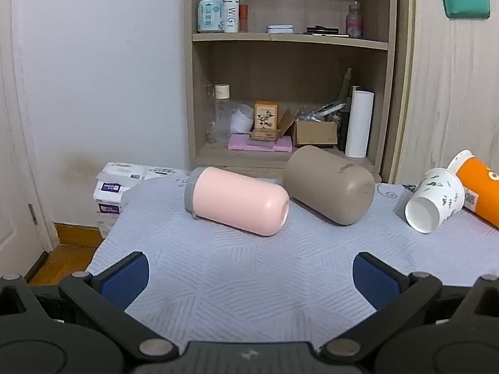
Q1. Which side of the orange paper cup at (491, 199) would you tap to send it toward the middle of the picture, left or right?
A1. right

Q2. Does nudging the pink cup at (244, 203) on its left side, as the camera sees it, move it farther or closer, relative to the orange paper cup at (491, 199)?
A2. closer

